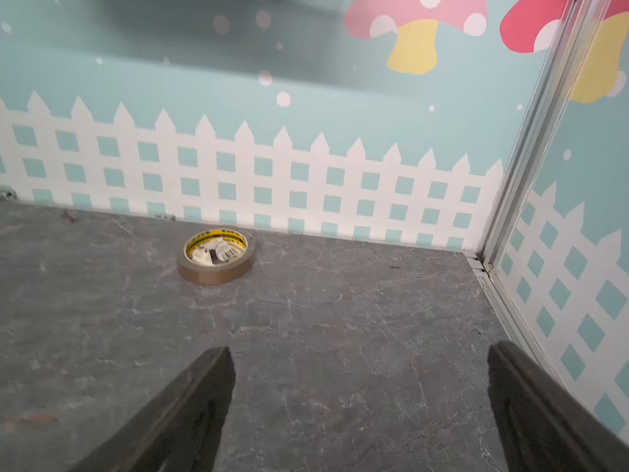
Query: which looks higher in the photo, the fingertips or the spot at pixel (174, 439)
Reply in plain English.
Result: In the photo, the fingertips appear higher than the spot at pixel (174, 439).
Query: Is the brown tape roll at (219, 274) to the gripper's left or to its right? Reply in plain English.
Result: To bring the tool in line with the brown tape roll at (219, 274), nudge it left.
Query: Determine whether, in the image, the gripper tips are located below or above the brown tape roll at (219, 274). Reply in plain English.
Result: In the image, the gripper tips are below the brown tape roll at (219, 274).
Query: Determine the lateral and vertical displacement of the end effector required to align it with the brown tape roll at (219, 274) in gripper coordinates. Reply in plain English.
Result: In the tool frame, pointing the fingers straight at the brown tape roll at (219, 274) calls for a shift of 0.187 m left and 0.177 m down.
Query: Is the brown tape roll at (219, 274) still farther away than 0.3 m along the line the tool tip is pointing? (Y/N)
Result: N
